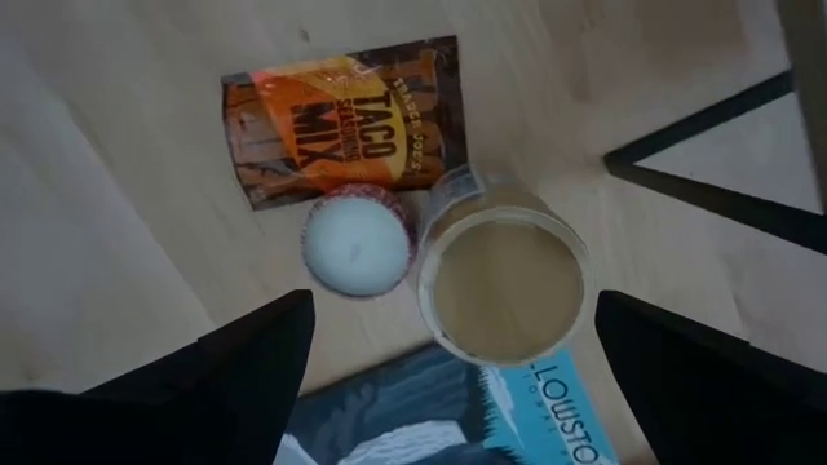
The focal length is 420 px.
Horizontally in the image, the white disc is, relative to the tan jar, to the left.
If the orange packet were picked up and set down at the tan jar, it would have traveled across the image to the right.
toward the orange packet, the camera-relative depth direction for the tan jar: farther
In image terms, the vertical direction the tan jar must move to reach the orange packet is up.
